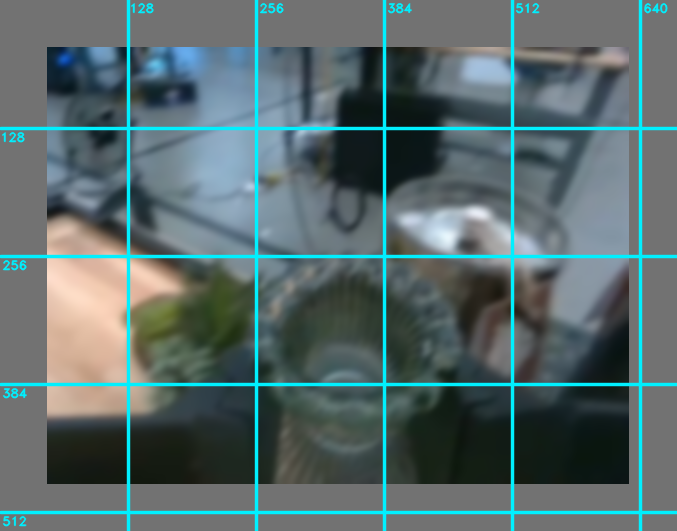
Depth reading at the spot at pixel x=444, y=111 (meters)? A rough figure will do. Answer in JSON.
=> {"answer_m": 2.1}
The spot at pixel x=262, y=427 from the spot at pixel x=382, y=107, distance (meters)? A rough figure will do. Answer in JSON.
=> {"answer_m": 2.3}
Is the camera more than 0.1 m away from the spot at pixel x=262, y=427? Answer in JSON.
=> {"answer": false}
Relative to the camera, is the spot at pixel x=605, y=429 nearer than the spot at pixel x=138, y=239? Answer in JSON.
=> {"answer": true}
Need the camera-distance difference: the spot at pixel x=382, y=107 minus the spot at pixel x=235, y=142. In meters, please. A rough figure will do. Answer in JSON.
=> {"answer_m": -1.0}
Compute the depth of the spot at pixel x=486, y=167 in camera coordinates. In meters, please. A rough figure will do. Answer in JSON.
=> {"answer_m": 2.8}
